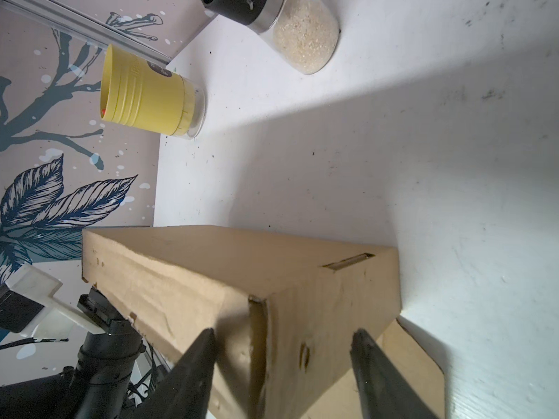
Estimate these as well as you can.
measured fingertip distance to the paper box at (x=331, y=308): 0.028 metres
